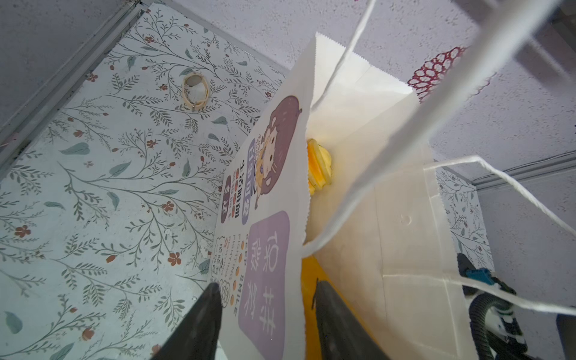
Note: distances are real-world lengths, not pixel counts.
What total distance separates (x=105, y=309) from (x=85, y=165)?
190 millimetres

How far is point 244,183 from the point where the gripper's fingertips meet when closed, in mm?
118

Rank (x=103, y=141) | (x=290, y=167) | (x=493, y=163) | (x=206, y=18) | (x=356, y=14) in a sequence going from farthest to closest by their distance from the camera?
(x=493, y=163) → (x=206, y=18) → (x=356, y=14) → (x=103, y=141) → (x=290, y=167)

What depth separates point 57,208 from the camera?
27.1cm

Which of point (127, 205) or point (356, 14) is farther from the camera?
point (356, 14)

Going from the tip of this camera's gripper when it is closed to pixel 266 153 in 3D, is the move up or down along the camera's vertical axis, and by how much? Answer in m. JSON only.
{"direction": "up", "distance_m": 0.069}

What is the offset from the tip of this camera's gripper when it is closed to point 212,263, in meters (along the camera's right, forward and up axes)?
(-0.083, 0.199, -0.065)

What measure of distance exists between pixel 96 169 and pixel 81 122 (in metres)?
0.08

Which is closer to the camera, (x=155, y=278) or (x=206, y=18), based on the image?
(x=155, y=278)

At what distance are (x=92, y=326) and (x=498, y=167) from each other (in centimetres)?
111.1

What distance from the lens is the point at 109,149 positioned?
0.32 metres

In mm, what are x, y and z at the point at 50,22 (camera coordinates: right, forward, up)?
(-356, 324, 236)

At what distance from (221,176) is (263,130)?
0.22 m

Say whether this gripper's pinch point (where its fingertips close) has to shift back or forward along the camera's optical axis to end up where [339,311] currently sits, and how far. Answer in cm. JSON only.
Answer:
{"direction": "back", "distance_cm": 2.3}

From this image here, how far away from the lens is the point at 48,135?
0.957 feet

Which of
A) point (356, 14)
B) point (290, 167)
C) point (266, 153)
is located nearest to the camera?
point (290, 167)

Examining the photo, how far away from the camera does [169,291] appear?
29.0 centimetres

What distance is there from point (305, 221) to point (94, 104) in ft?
1.34

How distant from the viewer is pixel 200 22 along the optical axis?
480 mm

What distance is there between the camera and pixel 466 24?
1.309ft

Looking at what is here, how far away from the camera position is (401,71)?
19.81 inches

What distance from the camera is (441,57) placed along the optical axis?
458 millimetres

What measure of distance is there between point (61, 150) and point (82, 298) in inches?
7.71

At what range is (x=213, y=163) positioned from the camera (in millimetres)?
374

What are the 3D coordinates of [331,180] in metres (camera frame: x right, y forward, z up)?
(0.077, 0.257, -0.003)

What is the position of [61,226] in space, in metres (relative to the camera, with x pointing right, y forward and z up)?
(-0.277, 0.267, -0.060)

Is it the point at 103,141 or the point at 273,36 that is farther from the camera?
the point at 273,36
